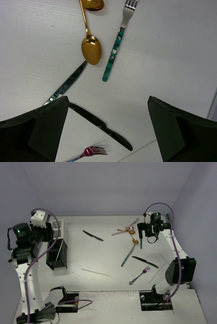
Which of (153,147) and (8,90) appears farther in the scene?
(153,147)

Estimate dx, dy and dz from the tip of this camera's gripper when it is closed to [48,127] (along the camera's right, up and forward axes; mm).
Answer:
(-45, -15, -47)

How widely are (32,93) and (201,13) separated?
0.427 metres

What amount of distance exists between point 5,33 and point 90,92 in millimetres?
225

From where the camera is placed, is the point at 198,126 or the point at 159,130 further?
the point at 159,130

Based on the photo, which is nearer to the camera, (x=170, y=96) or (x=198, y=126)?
(x=198, y=126)

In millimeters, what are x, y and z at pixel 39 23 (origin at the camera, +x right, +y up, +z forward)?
(-146, 123, 284)

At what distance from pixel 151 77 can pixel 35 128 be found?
280 mm

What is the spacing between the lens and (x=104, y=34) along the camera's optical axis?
294 millimetres

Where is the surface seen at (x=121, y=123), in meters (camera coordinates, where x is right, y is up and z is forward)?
(0.035, -0.110, 0.337)

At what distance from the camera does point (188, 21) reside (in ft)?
0.968

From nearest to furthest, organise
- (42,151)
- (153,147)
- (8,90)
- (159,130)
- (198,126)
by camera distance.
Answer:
(198,126)
(42,151)
(159,130)
(8,90)
(153,147)

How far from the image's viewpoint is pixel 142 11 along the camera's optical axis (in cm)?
28.8

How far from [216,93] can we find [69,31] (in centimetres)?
38.6

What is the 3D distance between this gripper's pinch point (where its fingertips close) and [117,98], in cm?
17.8

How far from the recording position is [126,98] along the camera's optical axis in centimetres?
32.5

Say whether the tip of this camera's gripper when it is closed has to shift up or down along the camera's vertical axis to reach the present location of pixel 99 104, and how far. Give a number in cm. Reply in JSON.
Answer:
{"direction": "down", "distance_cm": 3.9}

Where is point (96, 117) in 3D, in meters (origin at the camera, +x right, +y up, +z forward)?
(-0.026, -0.092, 0.329)

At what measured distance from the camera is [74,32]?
0.955ft

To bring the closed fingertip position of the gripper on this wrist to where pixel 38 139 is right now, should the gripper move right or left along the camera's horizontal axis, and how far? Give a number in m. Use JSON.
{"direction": "left", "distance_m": 0.046}

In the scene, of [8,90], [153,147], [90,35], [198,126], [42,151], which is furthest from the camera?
[153,147]

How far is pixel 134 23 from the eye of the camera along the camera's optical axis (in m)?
0.292

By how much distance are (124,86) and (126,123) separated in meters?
0.096

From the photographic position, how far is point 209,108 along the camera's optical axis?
0.338 meters

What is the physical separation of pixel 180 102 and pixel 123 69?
0.167m

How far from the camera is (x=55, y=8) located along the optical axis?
28.0cm

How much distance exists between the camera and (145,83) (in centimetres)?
31.9
